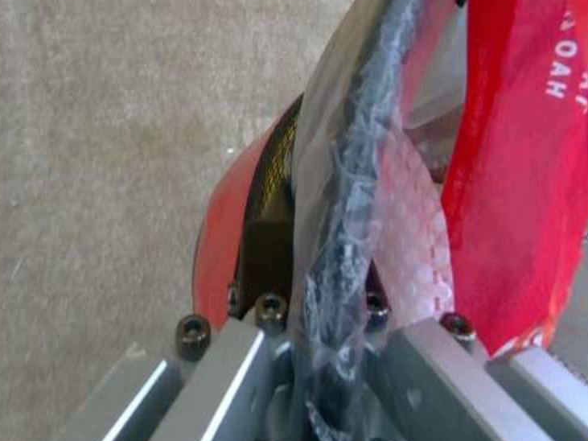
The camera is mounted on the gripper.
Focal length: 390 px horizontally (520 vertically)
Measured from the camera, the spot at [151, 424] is 7.3 cm away.
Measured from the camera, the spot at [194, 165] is 50.6 cm away.
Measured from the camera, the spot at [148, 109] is 49.5 cm away.
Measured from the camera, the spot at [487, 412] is 6.7 cm away.
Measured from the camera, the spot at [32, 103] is 41.6 cm away.
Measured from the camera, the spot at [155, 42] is 53.5 cm away.
